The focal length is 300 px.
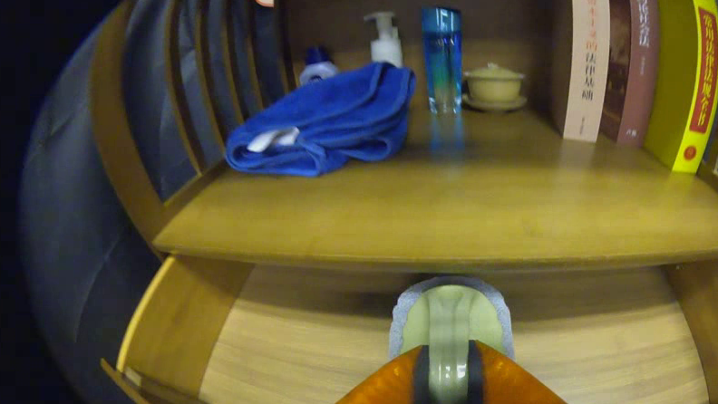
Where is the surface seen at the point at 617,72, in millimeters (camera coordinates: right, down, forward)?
(267, -185, 207)

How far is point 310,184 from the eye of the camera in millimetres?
269

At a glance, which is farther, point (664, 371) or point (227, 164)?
point (227, 164)

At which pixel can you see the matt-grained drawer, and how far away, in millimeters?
[291, 346], 262 millimeters

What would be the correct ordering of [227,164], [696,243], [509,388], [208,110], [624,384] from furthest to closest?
[227,164]
[208,110]
[624,384]
[696,243]
[509,388]

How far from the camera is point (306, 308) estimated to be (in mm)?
295

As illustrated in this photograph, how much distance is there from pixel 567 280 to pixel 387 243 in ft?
0.651

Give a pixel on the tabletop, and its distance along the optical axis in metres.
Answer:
(472,211), 0.184 metres

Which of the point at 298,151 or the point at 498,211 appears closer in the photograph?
the point at 498,211

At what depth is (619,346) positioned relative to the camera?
0.153 meters

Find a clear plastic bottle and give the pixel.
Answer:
(441,61)

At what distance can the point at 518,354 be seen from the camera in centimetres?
19.0

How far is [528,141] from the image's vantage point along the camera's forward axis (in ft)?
0.894

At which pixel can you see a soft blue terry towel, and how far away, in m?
(327,123), 0.270 m

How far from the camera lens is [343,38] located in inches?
16.95

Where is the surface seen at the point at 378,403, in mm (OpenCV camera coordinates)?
(1, 81, 83)

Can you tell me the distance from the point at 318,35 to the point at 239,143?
29.7 cm

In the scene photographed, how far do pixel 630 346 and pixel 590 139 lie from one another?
259mm

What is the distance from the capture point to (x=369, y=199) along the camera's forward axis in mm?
225

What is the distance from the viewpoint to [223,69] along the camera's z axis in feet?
1.087

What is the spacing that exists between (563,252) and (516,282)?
0.134m
